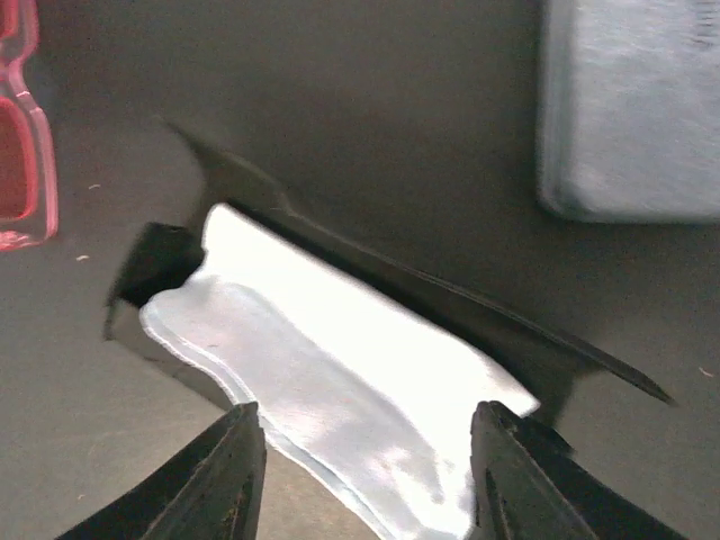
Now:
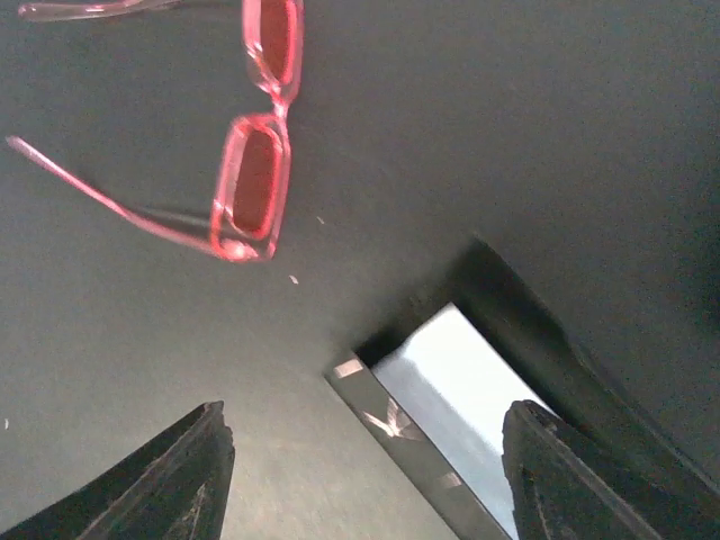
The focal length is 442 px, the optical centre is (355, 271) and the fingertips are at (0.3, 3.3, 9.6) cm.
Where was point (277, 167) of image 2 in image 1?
[27, 136]
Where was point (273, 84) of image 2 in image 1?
out of view
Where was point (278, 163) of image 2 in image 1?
[27, 132]
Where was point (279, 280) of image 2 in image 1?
[66, 265]
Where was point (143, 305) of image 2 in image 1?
out of view
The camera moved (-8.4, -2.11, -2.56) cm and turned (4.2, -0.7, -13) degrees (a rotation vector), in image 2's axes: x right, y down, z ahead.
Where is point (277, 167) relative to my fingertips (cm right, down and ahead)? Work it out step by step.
In image 1: (27, 136)
Lens distortion: small
Without the rotation = (27, 136) rotated by (-4.2, 0.7, 13) degrees = (77, 105)
Disparity in x = 77 - 277 = -200 px
Pixels from centre = 77 - 355 = -278 px
Depth = (focal length * move right - pixels from centre * move ahead) / disparity = (442 * (-8.4) - (-278) * (-2.56)) / (-200) = (-3712.8 - 711.68) / (-200) = -4424.48 / (-200) = 22.1 cm
Right of the camera = (x - centre x) * depth / focal length = (277 - 355) * 22.1 / 442 = -3.9 cm
Down from the camera = (y - centre y) * depth / focal length = (167 - 271) * 22.1 / 442 = -5.2 cm
From the fingertips = (right, down, depth) - fingertips = (-3.9, -5.2, 22.1) - (0.3, 3.3, 9.6) = (-4.2, -8.5, 12.5) cm
Between the fingers? no
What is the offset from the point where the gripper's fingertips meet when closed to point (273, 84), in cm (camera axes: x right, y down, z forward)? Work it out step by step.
In image 1: out of view, so can't triangulate
Estimated depth ~ 20.8 cm
Right of the camera = (x - centre x) * depth / focal length = (273 - 355) * 20.8 / 442 = -3.9 cm
Down from the camera = (y - centre y) * depth / focal length = (84 - 271) * 20.8 / 442 = -8.8 cm
From the fingertips = (right, down, depth) - fingertips = (-3.9, -8.8, 20.8) - (0.3, 3.3, 9.6) = (-4.2, -12.1, 11.2) cm
Between the fingers? no
